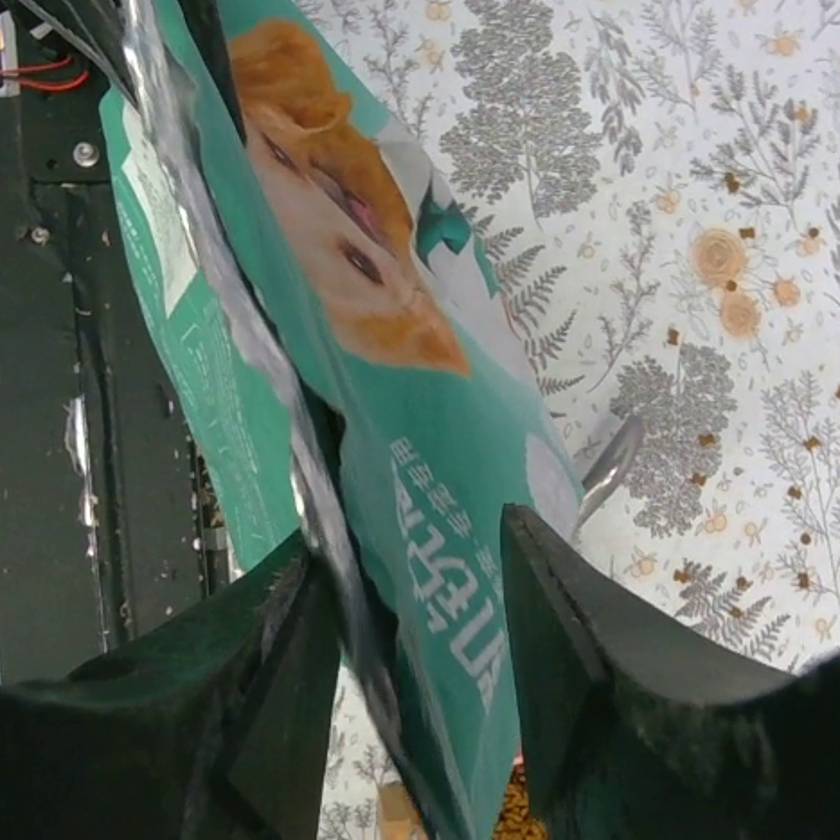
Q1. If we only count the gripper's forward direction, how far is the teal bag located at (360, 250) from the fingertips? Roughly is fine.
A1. 0.09 metres

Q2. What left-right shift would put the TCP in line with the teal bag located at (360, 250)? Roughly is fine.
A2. Left by 0.02 metres

